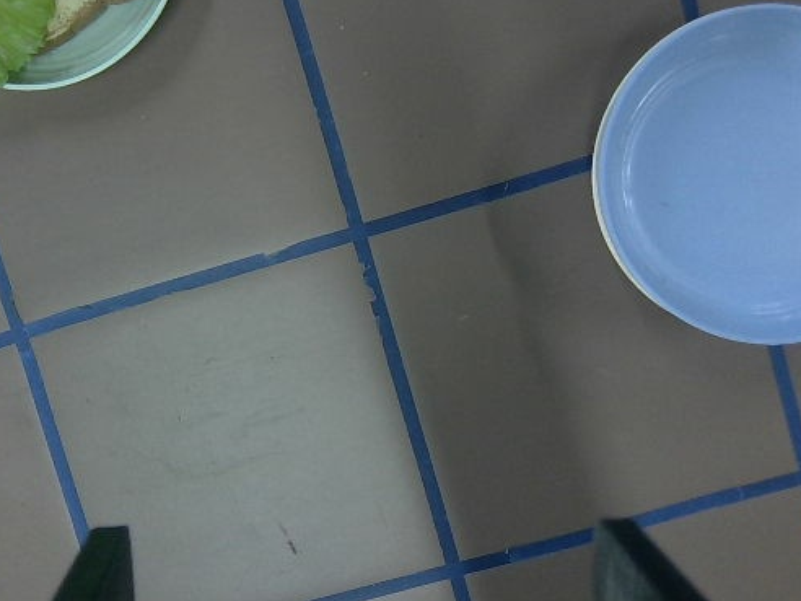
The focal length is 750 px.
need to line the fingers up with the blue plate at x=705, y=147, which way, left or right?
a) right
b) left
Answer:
a) right
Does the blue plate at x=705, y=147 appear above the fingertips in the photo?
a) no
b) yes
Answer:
b) yes
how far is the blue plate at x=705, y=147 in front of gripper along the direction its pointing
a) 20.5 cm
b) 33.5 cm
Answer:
b) 33.5 cm
